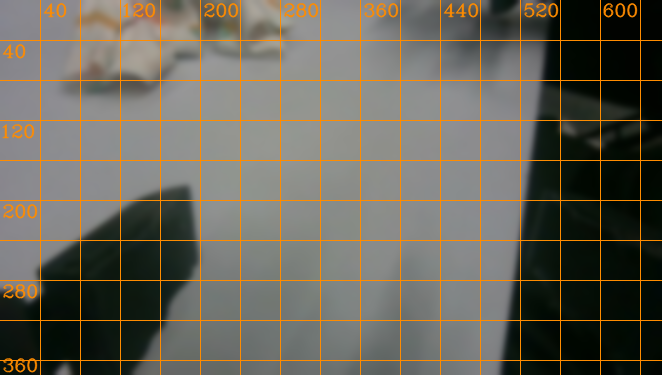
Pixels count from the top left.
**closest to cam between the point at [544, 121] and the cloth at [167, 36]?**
cloth at [167, 36]

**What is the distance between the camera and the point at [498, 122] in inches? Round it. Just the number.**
10

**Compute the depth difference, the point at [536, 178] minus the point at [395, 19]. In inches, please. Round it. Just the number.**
-3

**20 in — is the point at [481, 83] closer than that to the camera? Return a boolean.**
True

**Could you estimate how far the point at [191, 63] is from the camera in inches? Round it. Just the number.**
10

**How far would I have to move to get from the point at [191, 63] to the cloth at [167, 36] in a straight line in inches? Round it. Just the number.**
1

